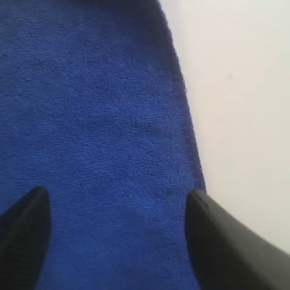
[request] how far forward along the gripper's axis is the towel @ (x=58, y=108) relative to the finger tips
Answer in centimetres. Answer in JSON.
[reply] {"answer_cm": 5.8}
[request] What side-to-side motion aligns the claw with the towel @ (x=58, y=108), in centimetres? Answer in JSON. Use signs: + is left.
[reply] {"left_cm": 3.1}
